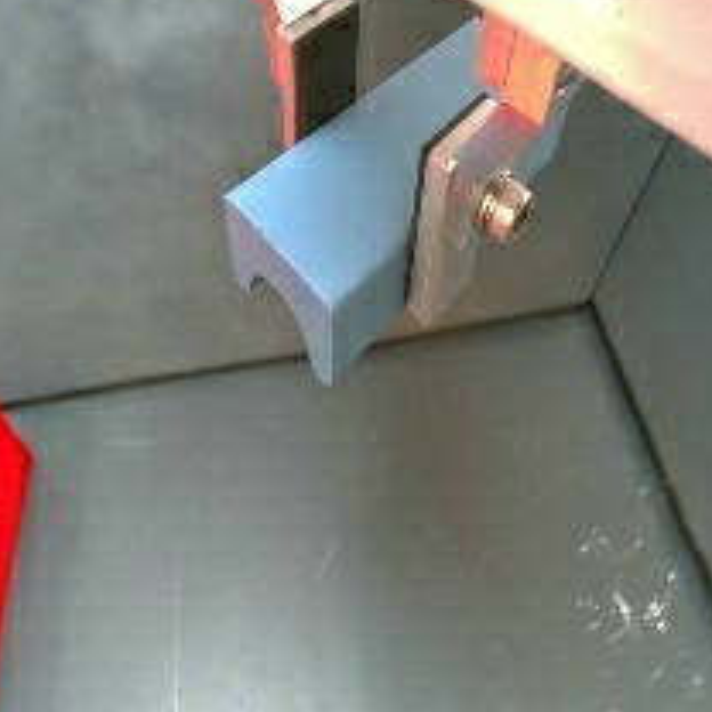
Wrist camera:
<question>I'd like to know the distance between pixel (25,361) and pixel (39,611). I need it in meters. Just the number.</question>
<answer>0.105</answer>
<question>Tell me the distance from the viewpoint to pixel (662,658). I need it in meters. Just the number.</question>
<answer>0.246</answer>
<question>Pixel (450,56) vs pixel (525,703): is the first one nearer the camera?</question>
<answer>Yep.</answer>
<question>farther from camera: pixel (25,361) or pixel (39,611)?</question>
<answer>pixel (25,361)</answer>
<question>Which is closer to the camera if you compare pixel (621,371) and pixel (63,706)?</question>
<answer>pixel (63,706)</answer>
